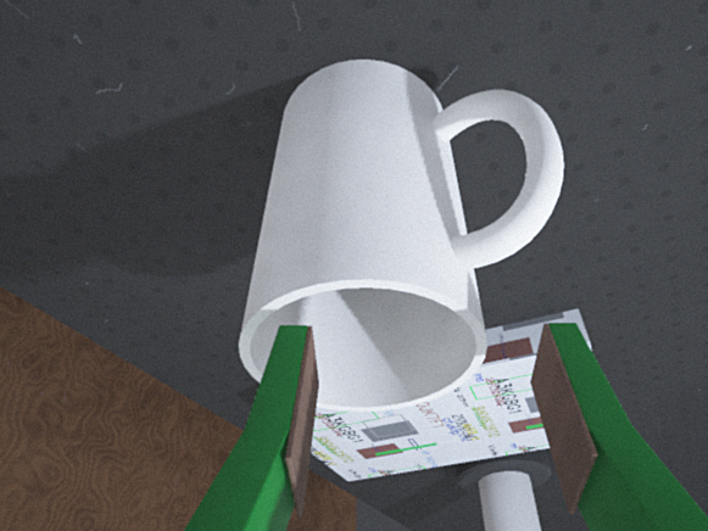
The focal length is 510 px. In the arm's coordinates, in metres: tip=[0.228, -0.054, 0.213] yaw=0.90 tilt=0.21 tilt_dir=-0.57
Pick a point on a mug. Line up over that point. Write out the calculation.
Mug: at (385, 230)
Going straight down, the gripper lands at: (403, 107)
Gap right in the image: about -0.009 m
Gap up in the image: about 0.018 m (measured in the arm's xy plane; from this camera angle, the point appears below the landing spot)
Image right, in the arm's axes = (cos(yaw), sin(yaw)) = (cos(0.90), sin(0.90)) = (0.622, 0.783)
Image up, in the arm's axes = (-sin(yaw), cos(yaw)) = (-0.783, 0.622)
Move = gap right * image right + gap up * image up = -0.009 * (0.622, 0.783) + 0.018 * (-0.783, 0.622) = (-0.020, 0.004) m
Target = tip + move = (0.228, -0.054) + (-0.020, 0.004) = (0.208, -0.050) m
Distance to move = sqrt((-0.020)^2 + 0.004^2) = 0.02040 m
Lined up to begin with (within 0.02 m)? 0.02040 >= 0.02, so no
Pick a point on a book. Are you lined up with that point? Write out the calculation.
Book: at (450, 419)
Going straight down, the gripper lands at: (403, 107)
Gap right in the image: about 0.039 m
Gap up in the image: about -0.246 m
Image right, in the arm's axes = (cos(yaw), sin(yaw)) = (cos(0.90), sin(0.90)) = (0.622, 0.783)
Image up, in the arm's axes = (-sin(yaw), cos(yaw)) = (-0.783, 0.622)
Move = gap right * image right + gap up * image up = 0.039 * (0.622, 0.783) + (-0.246) * (-0.783, 0.622) = (0.217, -0.122) m
Target = tip + move = (0.228, -0.054) + (0.217, -0.122) = (0.445, -0.176) m
Distance to move = sqrt(0.217^2 + (-0.122)^2) = 0.249 m
Lined up (within 0.02 m)? 0.249 >= 0.02, so no
